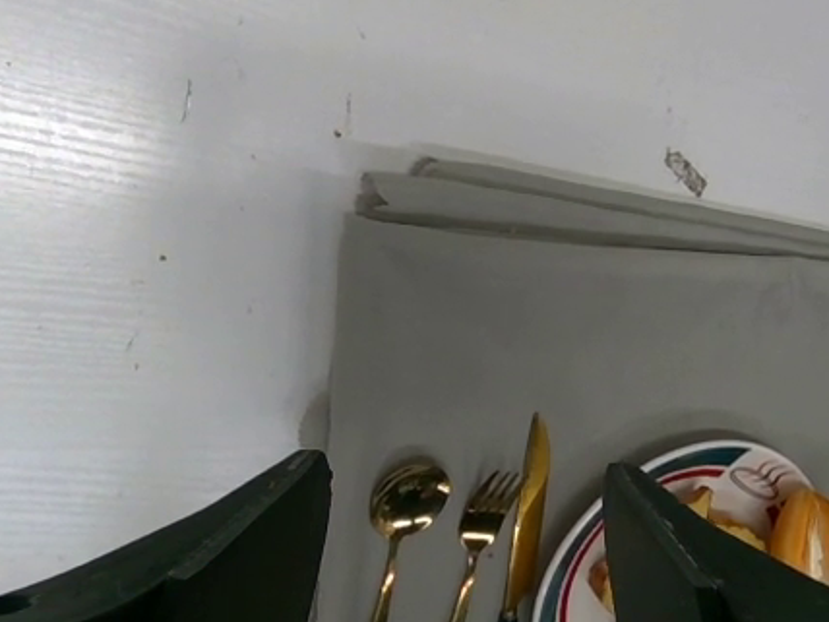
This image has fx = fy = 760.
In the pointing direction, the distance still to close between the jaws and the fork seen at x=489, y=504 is 12.1 centimetres.
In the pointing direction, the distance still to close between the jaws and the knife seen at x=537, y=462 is 14.2 centimetres.
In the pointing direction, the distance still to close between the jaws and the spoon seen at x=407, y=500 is 10.9 centimetres.
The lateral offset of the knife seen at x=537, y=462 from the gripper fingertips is 2.9 centimetres to the right.
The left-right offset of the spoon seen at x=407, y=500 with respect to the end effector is 3.6 centimetres to the left.
